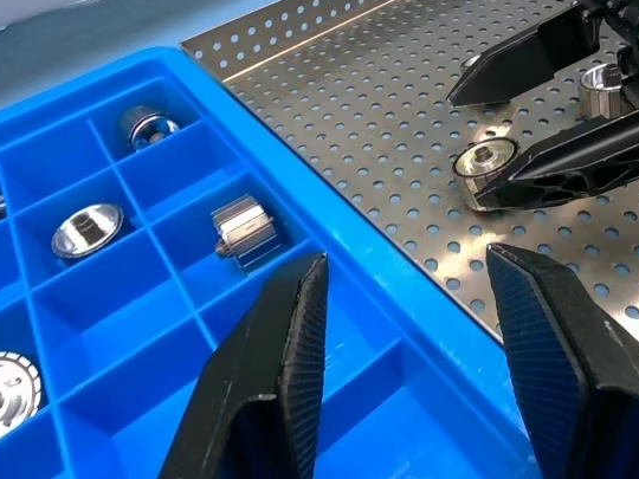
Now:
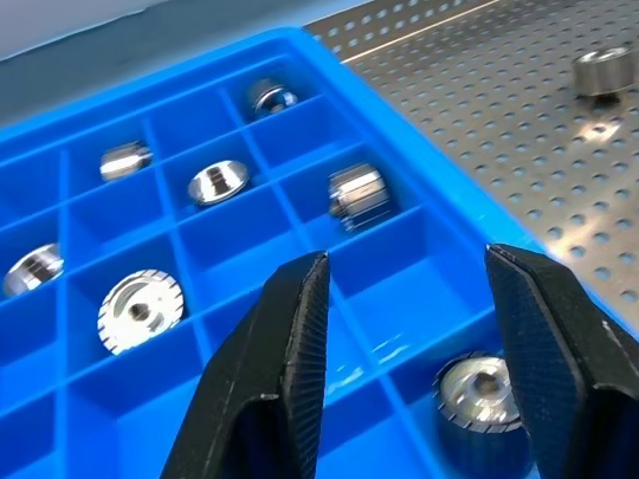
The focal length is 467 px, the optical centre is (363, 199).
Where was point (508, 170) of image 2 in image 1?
[405, 184]
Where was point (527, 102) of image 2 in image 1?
[421, 109]
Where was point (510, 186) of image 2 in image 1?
[407, 201]
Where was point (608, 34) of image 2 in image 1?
[495, 34]
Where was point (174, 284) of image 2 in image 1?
[29, 365]
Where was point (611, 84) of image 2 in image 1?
hidden
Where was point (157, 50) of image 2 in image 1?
[24, 74]
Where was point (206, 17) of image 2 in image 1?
[80, 33]
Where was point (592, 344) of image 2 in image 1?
on the gripper
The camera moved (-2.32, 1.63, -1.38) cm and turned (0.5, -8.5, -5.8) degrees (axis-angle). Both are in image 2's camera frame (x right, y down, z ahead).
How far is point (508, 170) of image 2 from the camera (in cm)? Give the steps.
Match in image 1: (405, 184)
Lens distortion: small
With the camera's turn undone = (405, 184) rotated by (-0.5, 8.5, 5.8) degrees = (477, 196)
Shift in x = 477 − 508 = -31 px
Pixels from centre = 477 − 363 = 114 px
Depth = (focal length × move right − pixels from centre × move ahead) / shift = (467 × (-2.32) − 114 × (-1.38)) / (-31) = (-1083.44 − (-157.32)) / (-31) = -926.12 / (-31) = 29.9 cm
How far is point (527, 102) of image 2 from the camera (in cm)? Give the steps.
Match in image 1: (421, 109)
Lens distortion: small
With the camera's turn undone = (421, 109) rotated by (-0.5, 8.5, 5.8) degrees = (502, 121)
Shift in x = 502 − 527 = -25 px
Pixels from centre = 502 − 363 = 139 px
Depth = (focal length × move right − pixels from centre × move ahead) / shift = (467 × (-2.32) − 139 × (-1.38)) / (-25) = (-1083.44 − (-191.82)) / (-25) = -891.62 / (-25) = 35.7 cm
